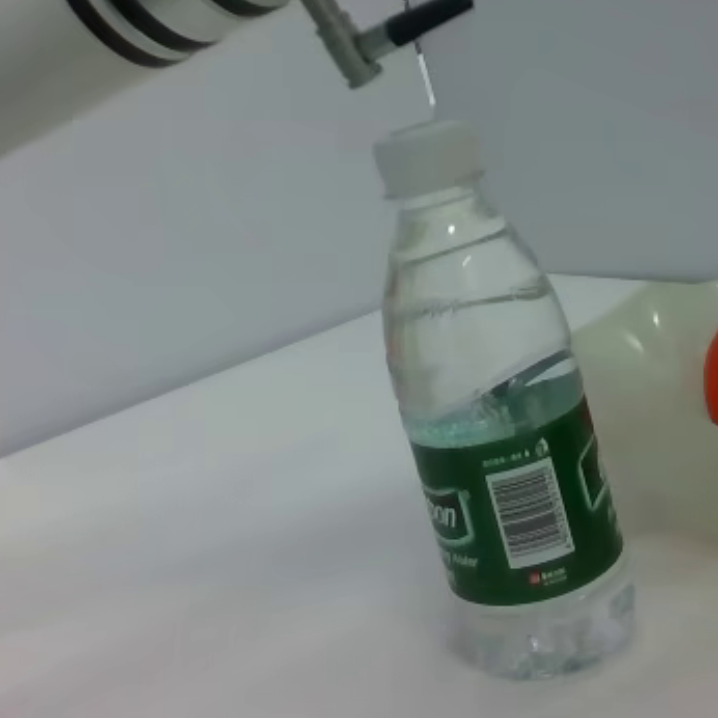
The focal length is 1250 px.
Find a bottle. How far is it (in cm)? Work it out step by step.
Location: (484, 374)
Edge pixels: (426, 126), (559, 673)
Apparent size = sqrt((559 - 426)^2 + (673 - 126)^2) = 563 px
Physical size: about 17.5 cm
Depth = focal length * physical size / apparent size = 1250 * 17.5 / 563 = 38.9 cm
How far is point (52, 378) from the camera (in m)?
0.87
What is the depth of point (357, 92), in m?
0.98
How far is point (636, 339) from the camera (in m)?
0.57
